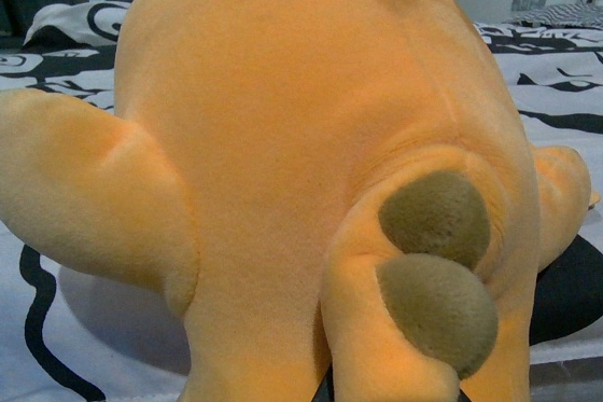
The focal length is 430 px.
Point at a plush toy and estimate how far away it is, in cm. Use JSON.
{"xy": [319, 158], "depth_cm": 9.3}
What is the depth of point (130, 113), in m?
0.107
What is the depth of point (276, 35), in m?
0.095
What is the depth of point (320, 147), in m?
0.093
